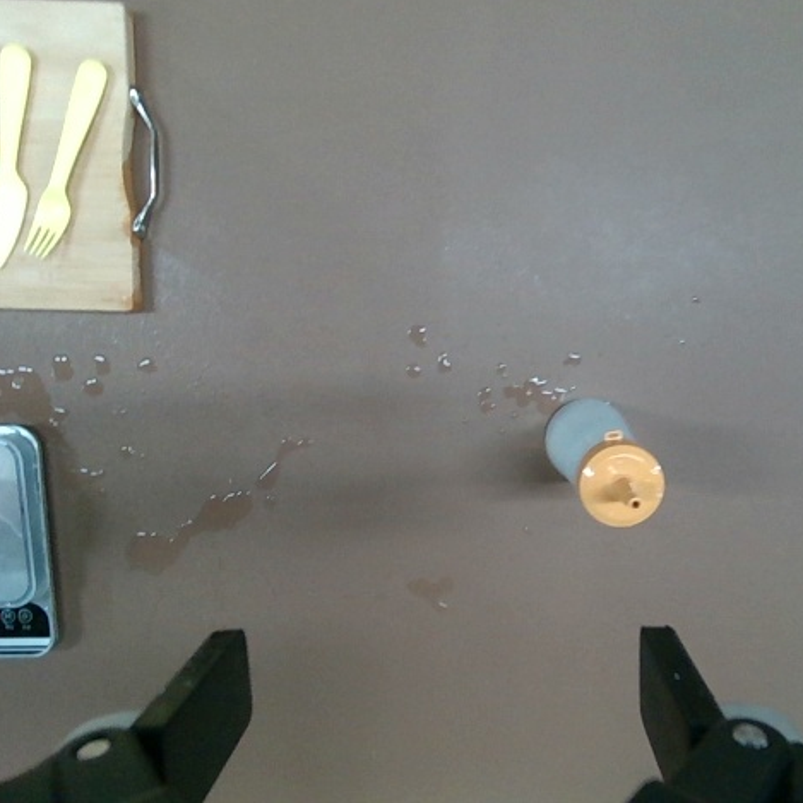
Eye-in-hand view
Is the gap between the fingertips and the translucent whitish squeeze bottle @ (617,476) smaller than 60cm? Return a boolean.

True

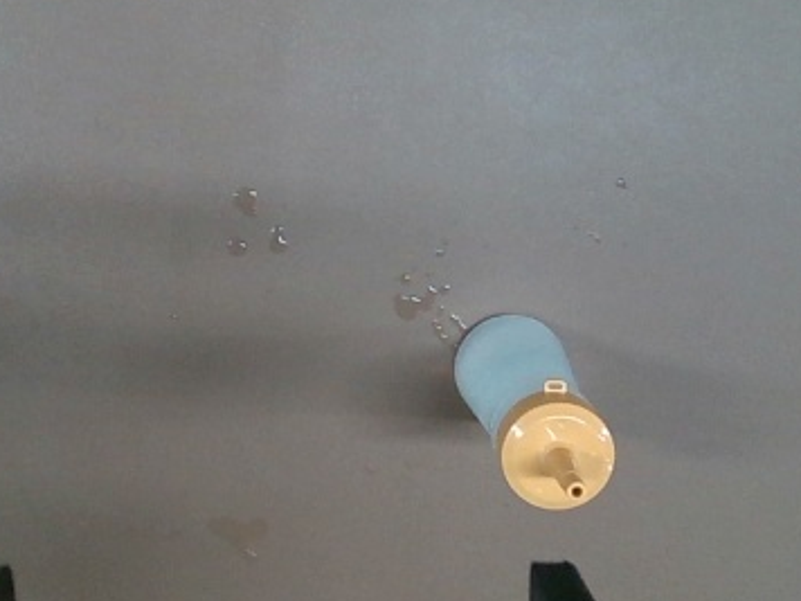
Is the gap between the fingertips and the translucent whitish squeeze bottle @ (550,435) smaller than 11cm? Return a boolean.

False

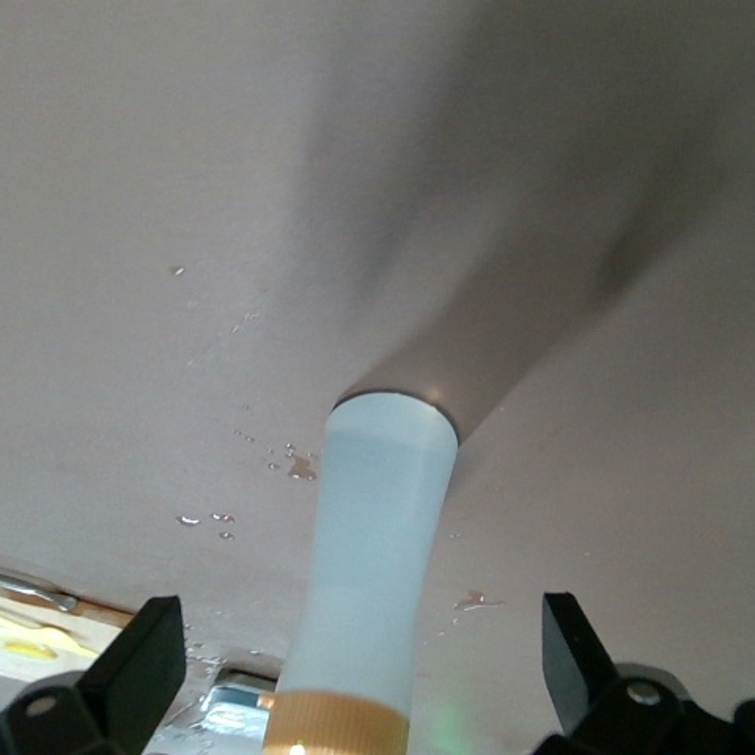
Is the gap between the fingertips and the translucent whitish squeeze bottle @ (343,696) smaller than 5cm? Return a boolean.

False

